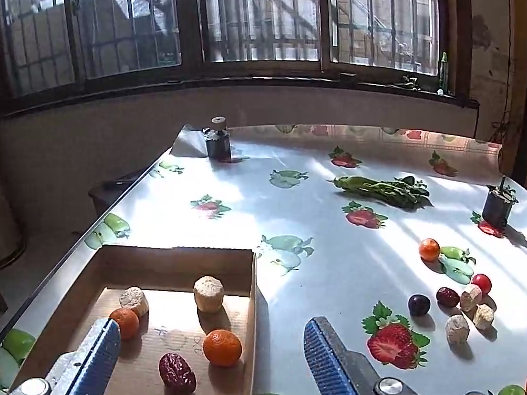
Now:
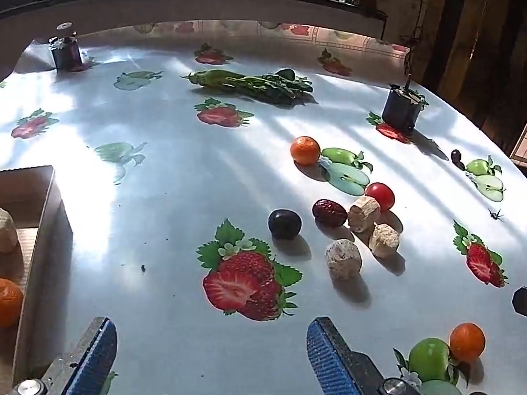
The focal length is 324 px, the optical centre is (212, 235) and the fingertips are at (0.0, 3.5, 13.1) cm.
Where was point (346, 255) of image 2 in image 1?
[460, 325]
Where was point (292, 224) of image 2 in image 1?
[425, 305]
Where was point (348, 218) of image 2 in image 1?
[460, 301]
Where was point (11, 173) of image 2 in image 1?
[216, 251]
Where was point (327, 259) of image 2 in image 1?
[447, 329]
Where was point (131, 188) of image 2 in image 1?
[308, 274]
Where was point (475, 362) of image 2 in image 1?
out of view
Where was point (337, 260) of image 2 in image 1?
[453, 329]
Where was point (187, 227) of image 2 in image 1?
[353, 305]
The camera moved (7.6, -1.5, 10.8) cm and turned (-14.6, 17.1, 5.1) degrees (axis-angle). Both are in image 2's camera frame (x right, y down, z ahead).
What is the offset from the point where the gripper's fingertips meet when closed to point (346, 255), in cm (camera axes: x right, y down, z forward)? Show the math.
In image 1: (460, 325)
Lens distortion: too large to triangulate
Depth by eye ≈ 22.7 cm
Right of the camera ≈ 10.0 cm
Down from the camera ≈ 1.5 cm
From the fingertips = (right, down, depth) - fingertips = (10.0, 1.5, 22.7) - (0.0, 3.5, 13.1) = (10.0, -2.0, 9.6) cm
Would closing now pinch that exact spot? no
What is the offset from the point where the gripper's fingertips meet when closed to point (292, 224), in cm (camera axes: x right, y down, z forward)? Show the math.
In image 1: (425, 305)
Lens distortion: too large to triangulate
Depth by eye ≈ 25.8 cm
Right of the camera = (x - centre x) × depth / focal length = (292 - 212) × 25.8 / 324 = 6.4 cm
Down from the camera = (y - centre y) × depth / focal length = (224 - 235) × 25.8 / 324 = -0.9 cm
From the fingertips = (right, down, depth) - fingertips = (6.4, -0.9, 25.8) - (0.0, 3.5, 13.1) = (6.4, -4.4, 12.7) cm
Would closing now pinch that exact spot? no
